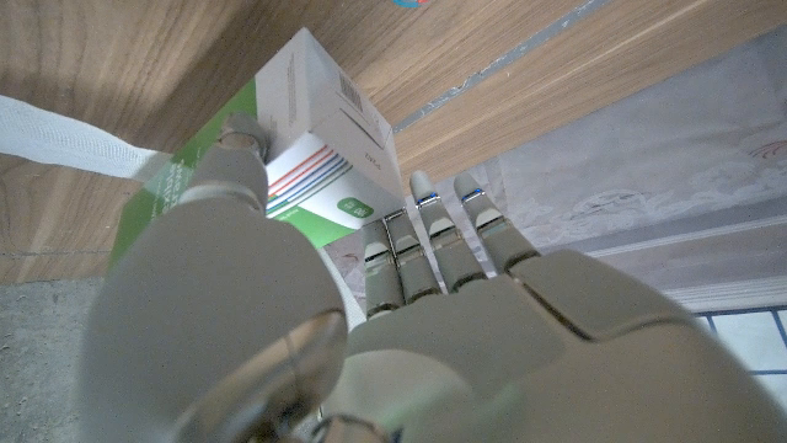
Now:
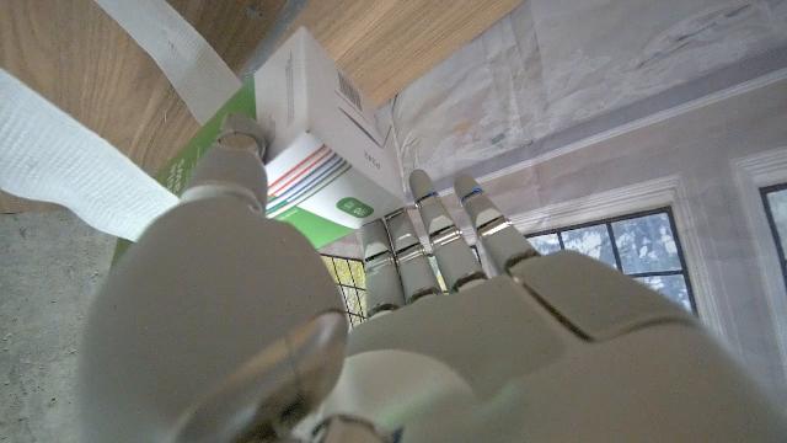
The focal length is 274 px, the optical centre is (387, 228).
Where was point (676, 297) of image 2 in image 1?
hidden
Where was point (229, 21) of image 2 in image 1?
hidden
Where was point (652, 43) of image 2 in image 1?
[578, 205]
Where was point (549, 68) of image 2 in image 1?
[511, 206]
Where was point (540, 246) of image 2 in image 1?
hidden
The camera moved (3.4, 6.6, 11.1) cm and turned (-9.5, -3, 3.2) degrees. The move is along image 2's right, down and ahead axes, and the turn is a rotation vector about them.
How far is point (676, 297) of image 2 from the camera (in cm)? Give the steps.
Match in image 1: hidden, so can't triangulate
Depth ≈ 31.5 cm
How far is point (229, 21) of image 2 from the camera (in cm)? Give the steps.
Match in image 1: hidden, so can't triangulate
Depth ≈ 28.1 cm
